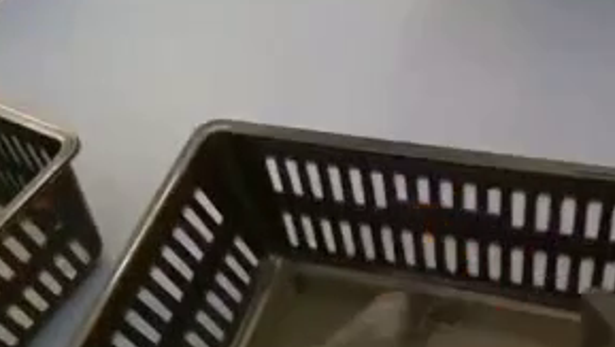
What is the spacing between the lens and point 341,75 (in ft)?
0.986

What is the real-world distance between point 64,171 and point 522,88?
0.167 m

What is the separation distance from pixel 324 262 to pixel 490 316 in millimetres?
58

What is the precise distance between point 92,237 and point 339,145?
0.103m

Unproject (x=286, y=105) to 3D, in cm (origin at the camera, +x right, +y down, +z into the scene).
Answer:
(-0.8, -2.8, 29.7)

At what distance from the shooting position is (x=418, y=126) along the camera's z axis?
0.887ft

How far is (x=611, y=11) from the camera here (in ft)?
0.933

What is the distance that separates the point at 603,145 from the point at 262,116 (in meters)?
0.137

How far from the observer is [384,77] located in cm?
29.3

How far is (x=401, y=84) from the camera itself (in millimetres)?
288

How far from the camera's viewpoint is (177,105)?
0.314 meters

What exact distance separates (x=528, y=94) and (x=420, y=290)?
0.099 meters

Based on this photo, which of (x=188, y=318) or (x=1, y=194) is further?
(x=1, y=194)

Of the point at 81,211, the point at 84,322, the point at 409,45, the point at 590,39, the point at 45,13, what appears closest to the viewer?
the point at 84,322

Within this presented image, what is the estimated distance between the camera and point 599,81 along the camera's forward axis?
0.261 m

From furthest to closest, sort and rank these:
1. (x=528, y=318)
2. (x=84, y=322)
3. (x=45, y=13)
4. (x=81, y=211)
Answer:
(x=45, y=13), (x=81, y=211), (x=528, y=318), (x=84, y=322)

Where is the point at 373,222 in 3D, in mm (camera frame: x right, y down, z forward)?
(21, 15, 211)

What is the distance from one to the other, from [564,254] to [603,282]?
0.053 ft

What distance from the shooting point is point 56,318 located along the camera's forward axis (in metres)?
0.255

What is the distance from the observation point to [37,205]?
0.223 metres

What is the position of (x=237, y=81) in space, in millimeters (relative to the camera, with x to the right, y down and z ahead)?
(-29, -39, 314)

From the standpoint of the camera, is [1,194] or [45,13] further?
[45,13]
